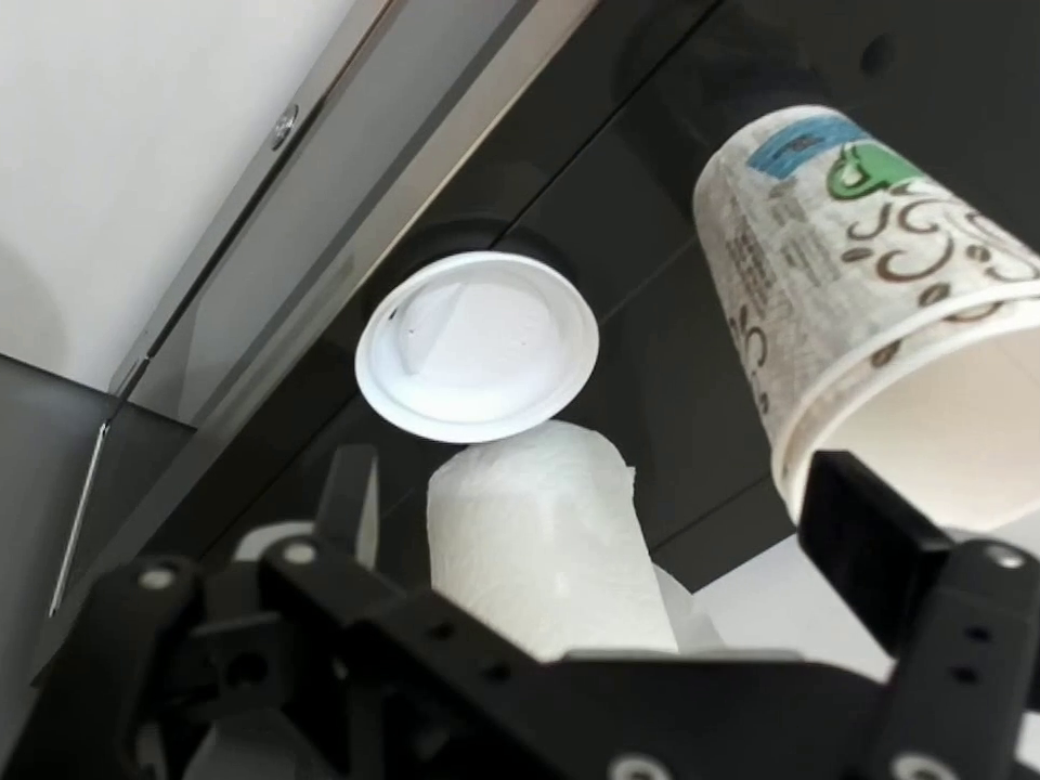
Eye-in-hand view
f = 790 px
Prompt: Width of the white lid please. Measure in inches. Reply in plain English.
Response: The white lid is approximately 3.6 inches in width.

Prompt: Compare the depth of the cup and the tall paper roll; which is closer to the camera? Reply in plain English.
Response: Of the cup and the tall paper roll, the shallower in depth is the cup.

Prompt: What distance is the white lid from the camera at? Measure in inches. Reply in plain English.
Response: The depth of the white lid is 12.6 inches.

